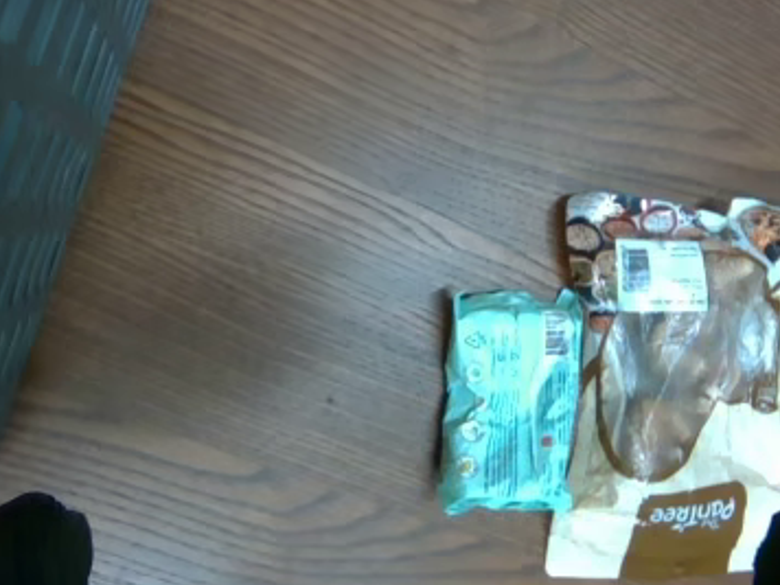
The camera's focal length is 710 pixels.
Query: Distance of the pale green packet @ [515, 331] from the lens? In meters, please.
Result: 0.382 meters
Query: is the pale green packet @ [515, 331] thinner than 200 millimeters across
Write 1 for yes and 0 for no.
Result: 1
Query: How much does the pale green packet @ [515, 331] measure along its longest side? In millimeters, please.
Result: 115 millimeters
